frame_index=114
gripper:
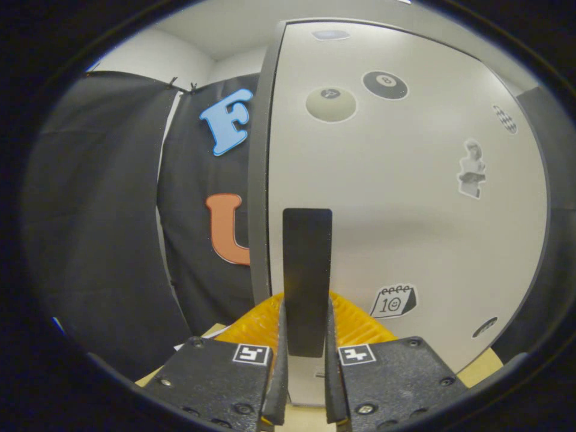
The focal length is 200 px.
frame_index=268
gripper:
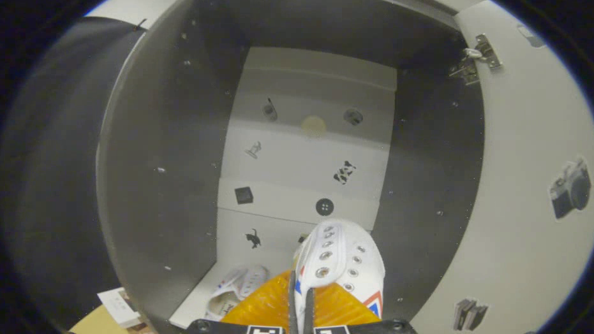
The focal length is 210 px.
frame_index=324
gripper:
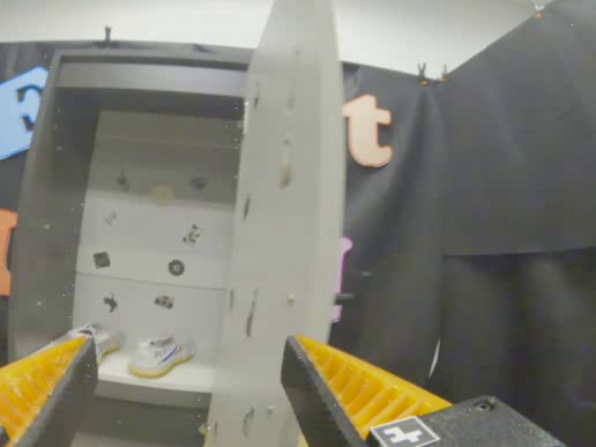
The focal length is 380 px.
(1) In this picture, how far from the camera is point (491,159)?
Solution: 98.4 centimeters
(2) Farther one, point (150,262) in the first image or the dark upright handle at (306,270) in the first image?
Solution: point (150,262) in the first image
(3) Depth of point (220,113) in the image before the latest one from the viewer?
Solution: 35.5 centimeters
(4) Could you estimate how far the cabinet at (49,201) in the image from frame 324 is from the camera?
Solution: 56.9 centimeters
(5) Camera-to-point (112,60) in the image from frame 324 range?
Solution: 54.3 centimeters
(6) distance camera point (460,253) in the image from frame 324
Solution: 106.2 centimeters
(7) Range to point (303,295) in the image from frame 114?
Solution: 12.0 centimeters
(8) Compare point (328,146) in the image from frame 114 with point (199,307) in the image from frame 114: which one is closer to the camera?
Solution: point (328,146) in the image from frame 114
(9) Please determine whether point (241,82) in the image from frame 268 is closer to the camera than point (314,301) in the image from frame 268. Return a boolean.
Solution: false
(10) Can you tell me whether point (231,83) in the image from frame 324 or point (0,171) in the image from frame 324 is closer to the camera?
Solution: point (231,83) in the image from frame 324
